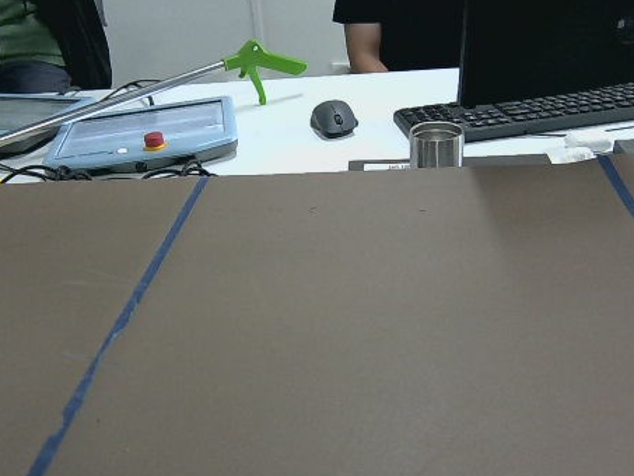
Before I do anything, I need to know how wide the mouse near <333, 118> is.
roughly 6.5 cm
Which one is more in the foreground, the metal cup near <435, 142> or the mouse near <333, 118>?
the metal cup
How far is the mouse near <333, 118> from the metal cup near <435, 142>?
roughly 37.0 cm
